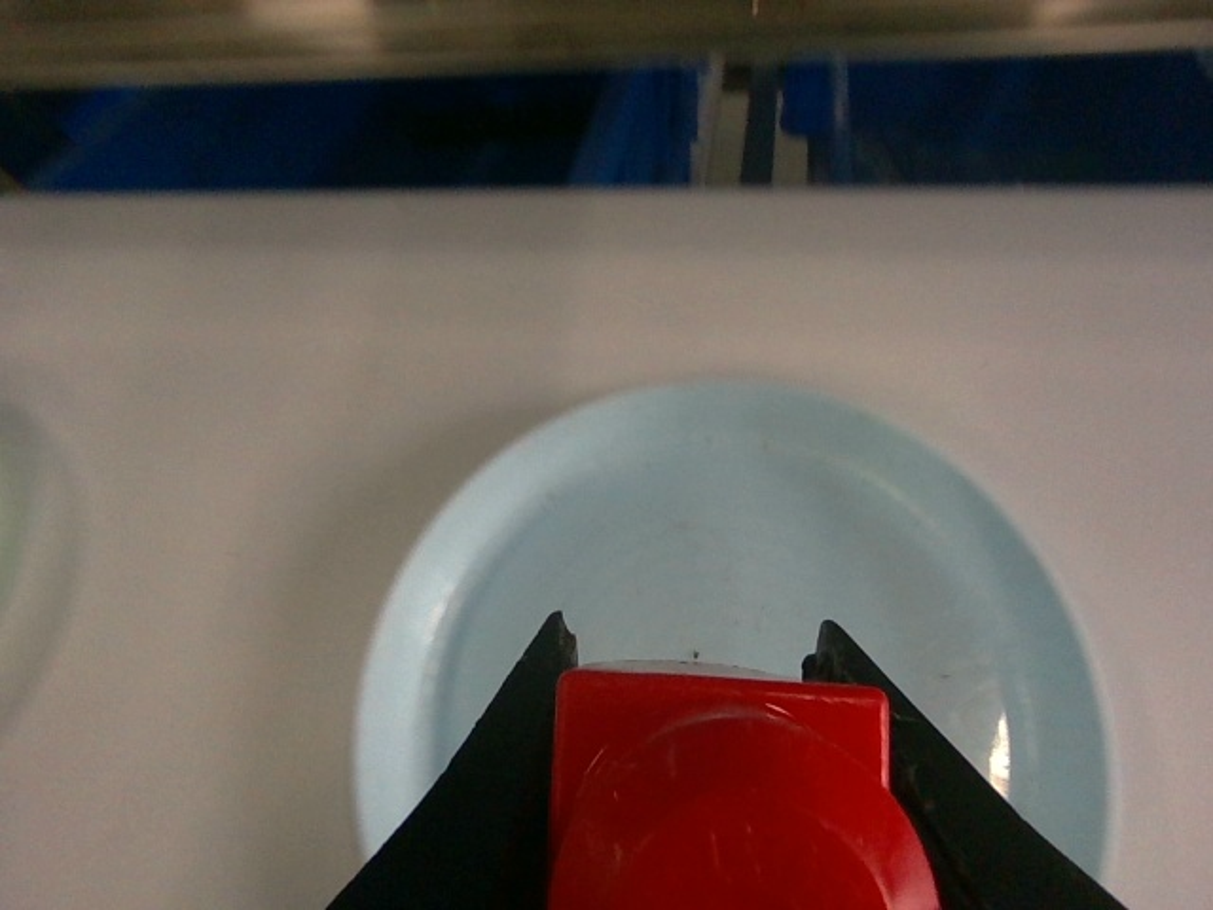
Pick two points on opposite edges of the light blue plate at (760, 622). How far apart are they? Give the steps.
Actual size ≈ 17.2 cm
Edges: (384, 613), (1073, 631)
Size in pixels = √((1073 − 384)² + (631 − 613)²) = 689 px
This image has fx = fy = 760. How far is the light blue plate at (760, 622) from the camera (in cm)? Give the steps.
Distance from the camera = focal length × actual size ÷ size in pixels = 760 × 17.2 ÷ 689 = 19.0 cm
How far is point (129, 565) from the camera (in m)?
0.231
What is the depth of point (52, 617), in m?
0.227
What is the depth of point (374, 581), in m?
0.218
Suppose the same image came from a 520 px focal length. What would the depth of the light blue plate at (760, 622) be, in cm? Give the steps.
Distance from the camera = focal length × actual size ÷ size in pixels = 520 × 17.2 ÷ 689 = 13.0 cm
